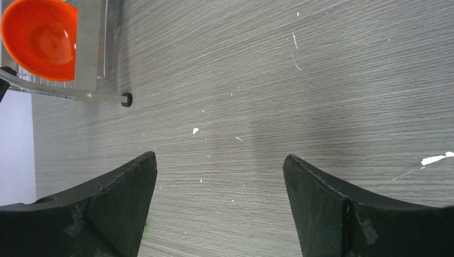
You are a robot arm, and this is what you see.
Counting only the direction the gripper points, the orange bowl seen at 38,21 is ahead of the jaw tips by 9 in.
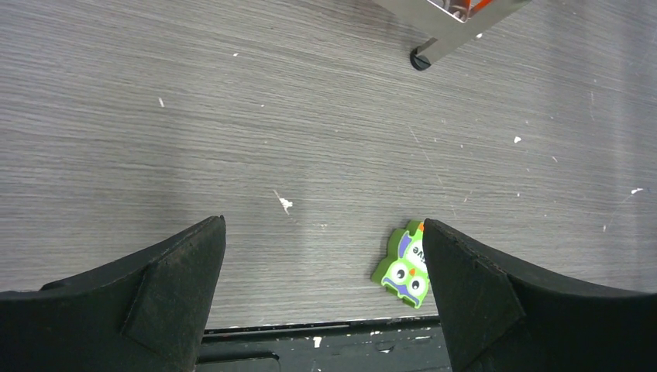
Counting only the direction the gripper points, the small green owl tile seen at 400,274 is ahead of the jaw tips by 2 in.
